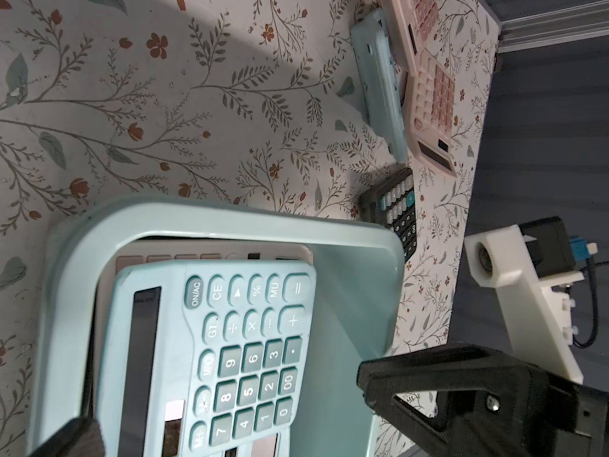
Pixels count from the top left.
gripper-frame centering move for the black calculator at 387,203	142 millimetres right; 93 millimetres down.
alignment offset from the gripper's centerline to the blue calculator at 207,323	37 millimetres left; 57 millimetres down.
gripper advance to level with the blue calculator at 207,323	106 millimetres.
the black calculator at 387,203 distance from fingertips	388 millimetres.
